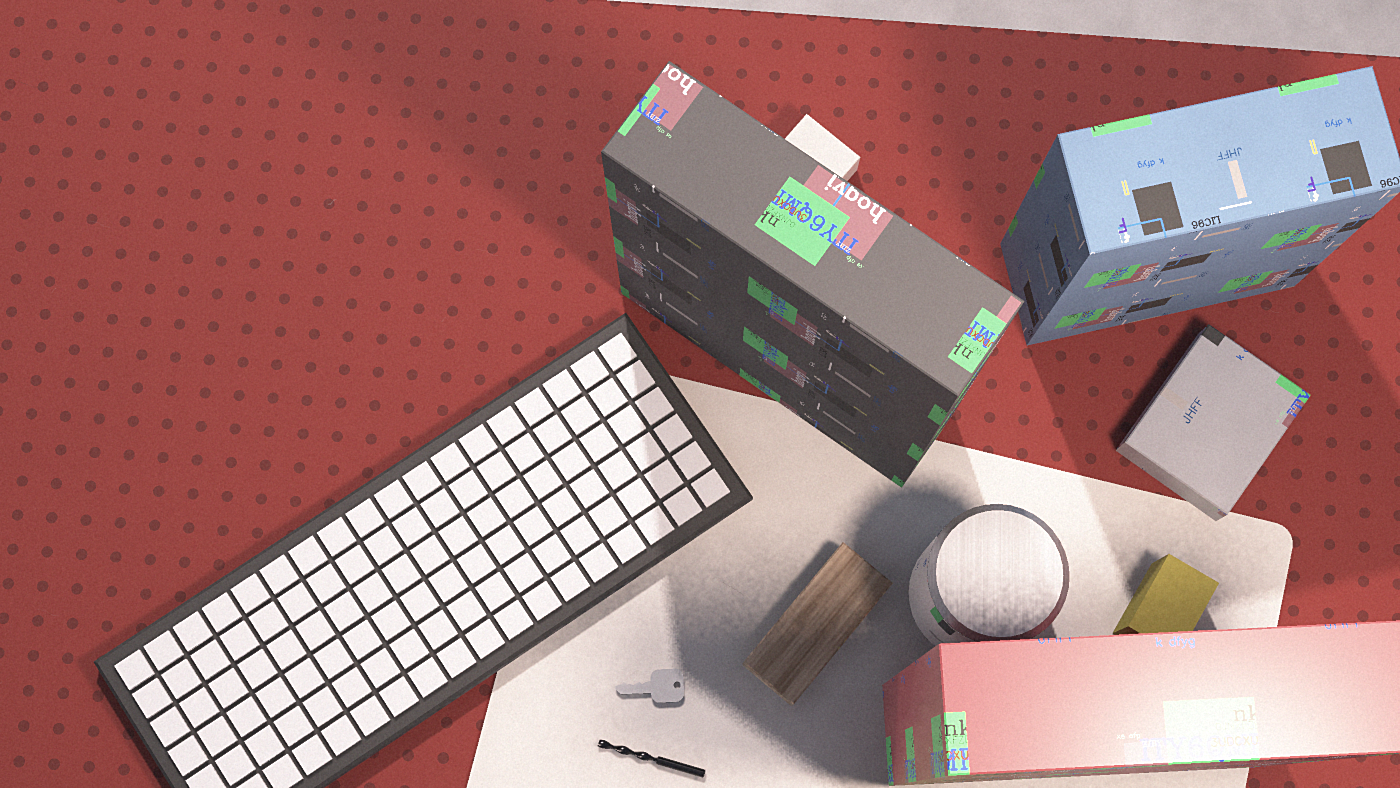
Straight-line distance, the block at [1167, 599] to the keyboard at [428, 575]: 0.41 metres.
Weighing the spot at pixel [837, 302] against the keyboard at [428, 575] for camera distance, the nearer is the spot at pixel [837, 302].
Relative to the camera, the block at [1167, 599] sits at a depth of 1.18 metres.
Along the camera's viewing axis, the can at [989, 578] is 1.12 metres out.
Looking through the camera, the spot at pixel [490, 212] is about 1.27 metres away.
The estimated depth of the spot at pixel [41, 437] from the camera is 1.25 metres.
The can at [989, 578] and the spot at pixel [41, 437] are 0.55 metres apart.
